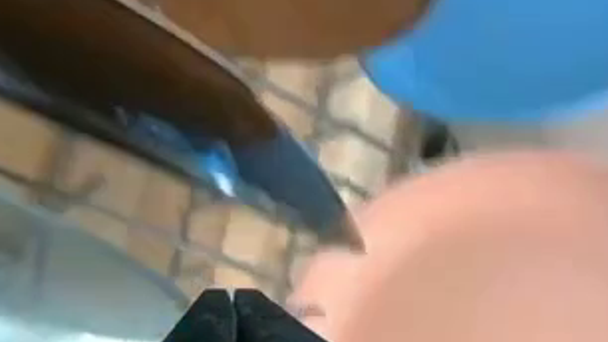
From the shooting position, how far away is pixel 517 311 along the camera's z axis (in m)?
0.27

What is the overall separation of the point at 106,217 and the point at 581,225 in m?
0.21

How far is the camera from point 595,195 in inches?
10.89

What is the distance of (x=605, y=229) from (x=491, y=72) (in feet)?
0.29

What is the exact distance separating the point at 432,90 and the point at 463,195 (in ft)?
0.19

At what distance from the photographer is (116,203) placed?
1.048 feet

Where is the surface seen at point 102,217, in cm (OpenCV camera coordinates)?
(-10.1, 2.3, 31.3)

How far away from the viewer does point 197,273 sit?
334 millimetres

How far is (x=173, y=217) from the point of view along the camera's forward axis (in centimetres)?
33.4

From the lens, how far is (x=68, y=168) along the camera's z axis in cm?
31.0

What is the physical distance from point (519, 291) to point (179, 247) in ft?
0.53

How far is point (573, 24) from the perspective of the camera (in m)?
0.32

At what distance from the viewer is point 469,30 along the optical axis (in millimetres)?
349

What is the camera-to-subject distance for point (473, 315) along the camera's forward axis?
0.28 meters

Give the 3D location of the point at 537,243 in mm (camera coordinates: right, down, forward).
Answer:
(93, 30, 283)

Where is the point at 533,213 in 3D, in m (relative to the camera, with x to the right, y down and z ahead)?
(0.093, 0.018, 0.288)
